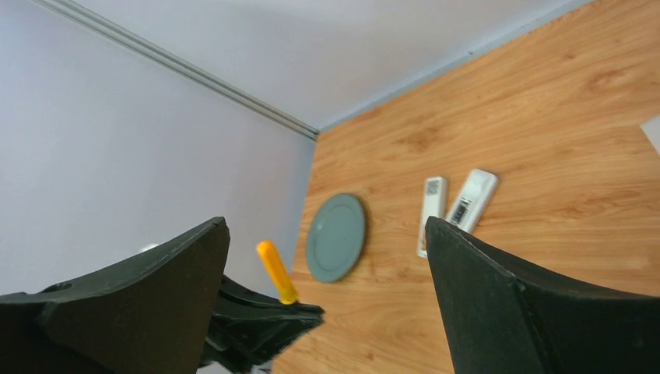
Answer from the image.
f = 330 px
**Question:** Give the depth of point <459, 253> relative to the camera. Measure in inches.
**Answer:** 4.1in.

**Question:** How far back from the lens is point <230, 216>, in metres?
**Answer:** 0.924m.

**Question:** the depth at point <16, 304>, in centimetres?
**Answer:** 4.8cm.

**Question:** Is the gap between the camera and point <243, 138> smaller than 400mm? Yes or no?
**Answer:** No.

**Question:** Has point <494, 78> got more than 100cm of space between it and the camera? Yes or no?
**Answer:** No.

